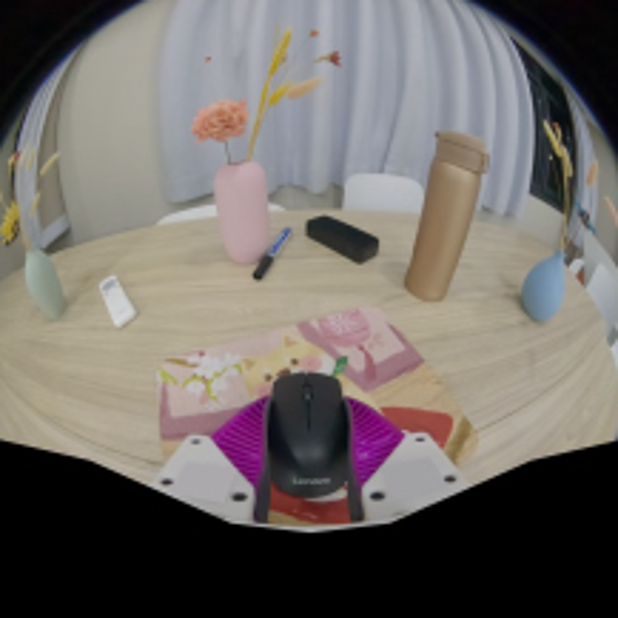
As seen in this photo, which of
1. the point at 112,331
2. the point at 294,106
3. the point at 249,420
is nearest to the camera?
the point at 249,420

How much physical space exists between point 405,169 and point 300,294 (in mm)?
820

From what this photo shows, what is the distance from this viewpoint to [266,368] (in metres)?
0.225

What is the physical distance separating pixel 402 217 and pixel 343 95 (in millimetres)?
534

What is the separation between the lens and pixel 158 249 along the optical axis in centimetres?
40.1

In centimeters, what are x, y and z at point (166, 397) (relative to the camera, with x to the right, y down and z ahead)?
(-13.2, 8.2, 19.3)

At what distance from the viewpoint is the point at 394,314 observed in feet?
0.940

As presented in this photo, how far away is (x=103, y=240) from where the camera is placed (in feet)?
1.504

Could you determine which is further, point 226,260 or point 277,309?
point 226,260

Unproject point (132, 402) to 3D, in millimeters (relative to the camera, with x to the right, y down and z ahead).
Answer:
(-174, 93, 185)

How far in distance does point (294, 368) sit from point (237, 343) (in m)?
0.066

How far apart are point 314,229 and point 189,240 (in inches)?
9.25

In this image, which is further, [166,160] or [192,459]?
[166,160]

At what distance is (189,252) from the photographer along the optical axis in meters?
0.388

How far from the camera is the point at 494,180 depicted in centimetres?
82.4

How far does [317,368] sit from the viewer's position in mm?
227

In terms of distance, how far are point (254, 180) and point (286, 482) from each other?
0.991ft

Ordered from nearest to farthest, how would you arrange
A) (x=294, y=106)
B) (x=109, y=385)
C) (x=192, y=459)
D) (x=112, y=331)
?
(x=192, y=459) < (x=109, y=385) < (x=112, y=331) < (x=294, y=106)

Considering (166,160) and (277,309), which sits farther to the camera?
(166,160)

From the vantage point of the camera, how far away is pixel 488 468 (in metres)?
0.141

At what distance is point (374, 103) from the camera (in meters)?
0.605

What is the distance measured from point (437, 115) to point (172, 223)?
39.49 inches

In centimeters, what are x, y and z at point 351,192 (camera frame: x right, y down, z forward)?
(15.0, -41.2, 80.4)
